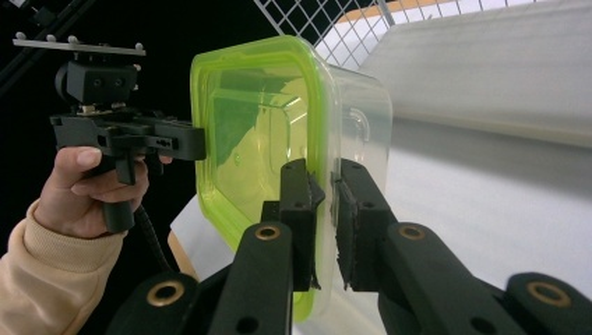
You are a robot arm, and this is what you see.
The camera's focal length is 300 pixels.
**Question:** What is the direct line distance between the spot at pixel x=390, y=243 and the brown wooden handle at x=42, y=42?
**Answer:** No brown wooden handle visible.

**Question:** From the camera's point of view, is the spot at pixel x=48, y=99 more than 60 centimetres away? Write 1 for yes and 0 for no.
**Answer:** 1

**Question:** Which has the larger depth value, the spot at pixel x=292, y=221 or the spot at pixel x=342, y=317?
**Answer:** The spot at pixel x=342, y=317.

